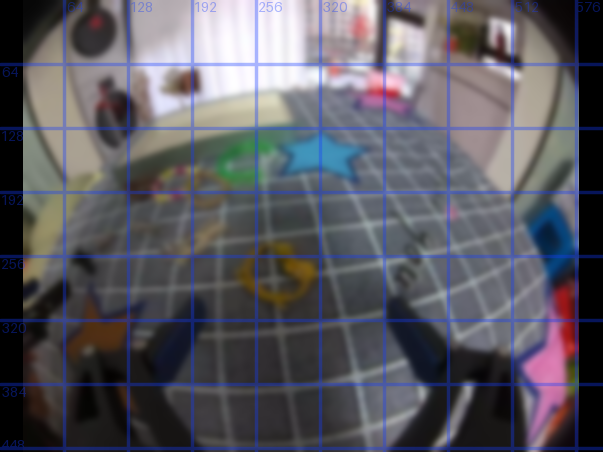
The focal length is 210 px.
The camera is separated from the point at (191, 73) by 1187 mm.
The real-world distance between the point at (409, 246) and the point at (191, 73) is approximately 1918 mm.
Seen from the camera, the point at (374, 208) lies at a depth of 198 mm.
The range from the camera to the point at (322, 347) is 125 mm.
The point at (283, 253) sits 164 mm from the camera.
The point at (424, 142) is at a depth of 293 mm.
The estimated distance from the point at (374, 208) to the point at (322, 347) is 137 mm.
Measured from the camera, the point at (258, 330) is 133 mm away.
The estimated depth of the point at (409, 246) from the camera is 170 mm.
